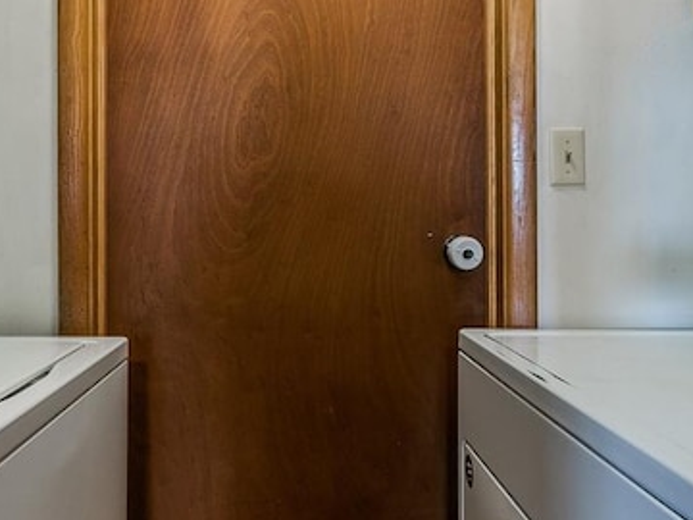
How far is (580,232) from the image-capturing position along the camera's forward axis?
1.31 m

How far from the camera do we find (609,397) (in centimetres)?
78

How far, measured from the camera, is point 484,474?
1.08 meters

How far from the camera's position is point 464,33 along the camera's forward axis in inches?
51.7

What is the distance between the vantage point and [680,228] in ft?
4.33

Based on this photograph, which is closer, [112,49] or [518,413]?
[518,413]

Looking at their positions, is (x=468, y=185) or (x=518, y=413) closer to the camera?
(x=518, y=413)

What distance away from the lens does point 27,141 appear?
1.22 meters

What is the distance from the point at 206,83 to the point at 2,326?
600 millimetres

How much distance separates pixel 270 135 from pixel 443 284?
0.45m

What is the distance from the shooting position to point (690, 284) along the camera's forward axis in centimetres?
133

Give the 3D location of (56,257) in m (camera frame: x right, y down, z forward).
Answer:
(-0.55, -0.01, 1.24)

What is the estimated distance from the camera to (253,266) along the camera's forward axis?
1329mm

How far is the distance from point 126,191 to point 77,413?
517 mm

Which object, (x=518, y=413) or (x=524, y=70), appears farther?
(x=524, y=70)

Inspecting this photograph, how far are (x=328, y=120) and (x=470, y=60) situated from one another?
0.31 m

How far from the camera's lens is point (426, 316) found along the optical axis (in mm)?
1357

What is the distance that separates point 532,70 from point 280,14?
499mm

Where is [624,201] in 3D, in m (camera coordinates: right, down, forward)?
(0.53, -0.12, 1.31)

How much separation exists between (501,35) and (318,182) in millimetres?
452

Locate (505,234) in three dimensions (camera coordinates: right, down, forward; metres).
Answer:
(0.30, -0.05, 1.30)
